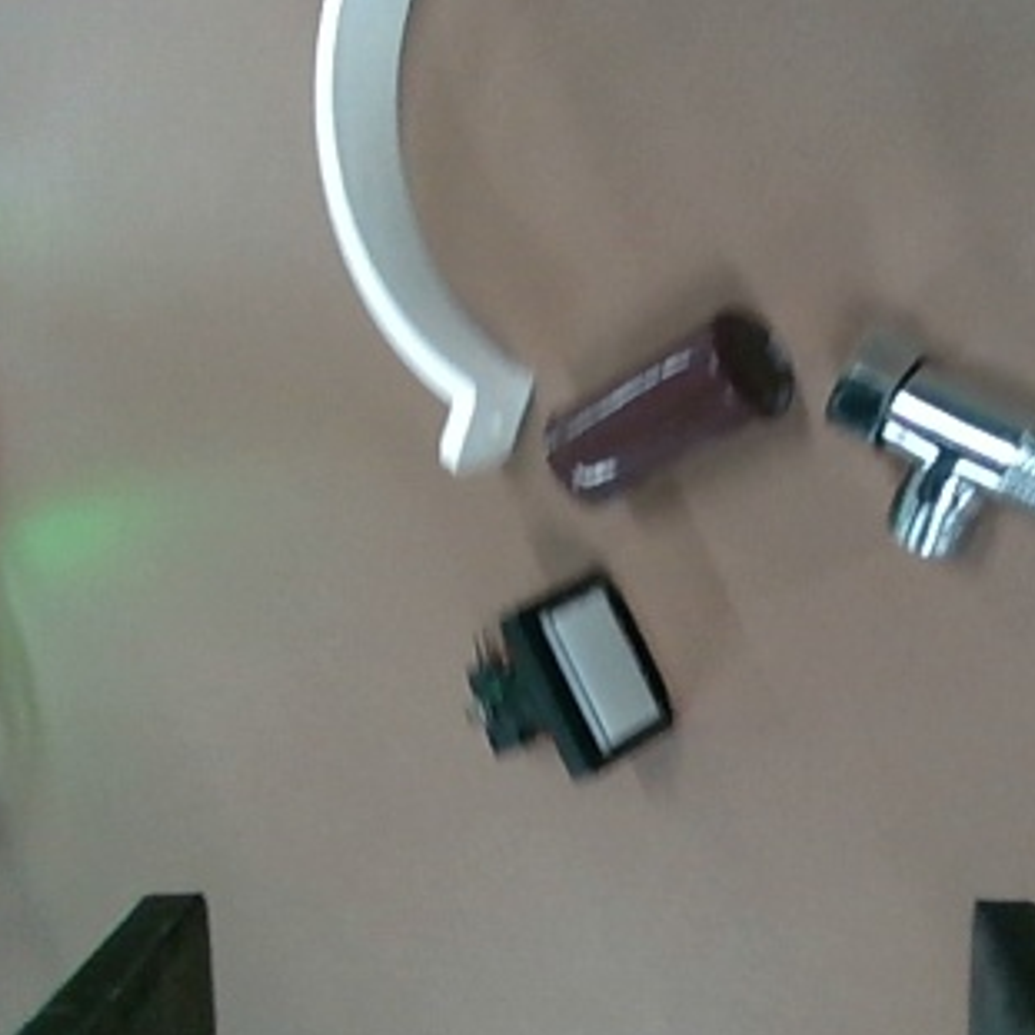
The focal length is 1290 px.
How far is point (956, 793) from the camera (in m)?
0.32
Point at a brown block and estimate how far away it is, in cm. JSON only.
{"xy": [663, 407], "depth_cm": 31.1}
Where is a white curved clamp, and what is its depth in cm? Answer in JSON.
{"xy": [371, 104], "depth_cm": 36.3}
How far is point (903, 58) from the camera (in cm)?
28.5
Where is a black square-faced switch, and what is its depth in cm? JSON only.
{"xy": [570, 677], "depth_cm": 34.7}
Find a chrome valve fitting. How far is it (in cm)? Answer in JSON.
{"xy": [963, 440], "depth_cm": 27.7}
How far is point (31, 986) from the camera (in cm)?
64.6
